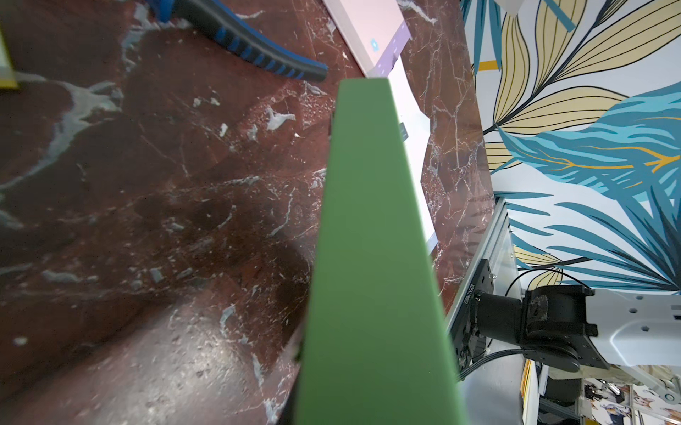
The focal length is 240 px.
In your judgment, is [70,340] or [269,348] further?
[269,348]

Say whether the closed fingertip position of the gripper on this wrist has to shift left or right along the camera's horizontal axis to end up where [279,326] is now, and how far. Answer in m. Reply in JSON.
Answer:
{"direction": "left", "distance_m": 0.041}

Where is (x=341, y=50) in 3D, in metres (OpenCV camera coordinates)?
(0.002, -0.135, 0.214)

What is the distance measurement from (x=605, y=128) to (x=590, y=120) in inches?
1.01

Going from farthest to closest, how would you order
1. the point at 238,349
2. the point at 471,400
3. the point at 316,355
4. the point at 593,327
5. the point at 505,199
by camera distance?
1. the point at 505,199
2. the point at 471,400
3. the point at 593,327
4. the point at 238,349
5. the point at 316,355

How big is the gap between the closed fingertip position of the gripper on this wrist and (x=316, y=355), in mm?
71

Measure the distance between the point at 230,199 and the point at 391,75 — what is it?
200mm

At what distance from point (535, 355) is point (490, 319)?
0.063m

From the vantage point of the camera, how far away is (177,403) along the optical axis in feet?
0.401

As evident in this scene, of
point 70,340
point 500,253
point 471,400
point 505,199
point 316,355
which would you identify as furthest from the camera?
point 505,199

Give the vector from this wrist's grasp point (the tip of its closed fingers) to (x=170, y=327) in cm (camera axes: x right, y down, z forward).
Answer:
(-8.6, 0.5, 2.6)

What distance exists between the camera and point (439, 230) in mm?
337

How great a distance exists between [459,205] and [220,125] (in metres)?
0.370

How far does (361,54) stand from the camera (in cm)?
21.8

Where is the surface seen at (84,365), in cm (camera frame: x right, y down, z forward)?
(-10.8, 6.1, 10.0)

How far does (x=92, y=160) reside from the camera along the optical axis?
10.4 centimetres

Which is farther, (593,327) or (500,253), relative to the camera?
(500,253)

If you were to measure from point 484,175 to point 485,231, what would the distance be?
10.7 cm

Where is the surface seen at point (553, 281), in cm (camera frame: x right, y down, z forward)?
(54.9, 16.6, 60.9)

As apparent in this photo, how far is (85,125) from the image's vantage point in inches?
4.06

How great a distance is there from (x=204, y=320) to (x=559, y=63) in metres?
0.636

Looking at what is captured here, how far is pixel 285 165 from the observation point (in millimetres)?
170

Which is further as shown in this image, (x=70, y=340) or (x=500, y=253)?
(x=500, y=253)

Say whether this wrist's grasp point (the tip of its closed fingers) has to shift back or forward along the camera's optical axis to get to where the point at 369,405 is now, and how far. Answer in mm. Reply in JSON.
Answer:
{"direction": "back", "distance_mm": 66}

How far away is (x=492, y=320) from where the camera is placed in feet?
1.190

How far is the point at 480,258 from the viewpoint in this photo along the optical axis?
1.485 feet

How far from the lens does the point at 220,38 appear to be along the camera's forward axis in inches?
5.23
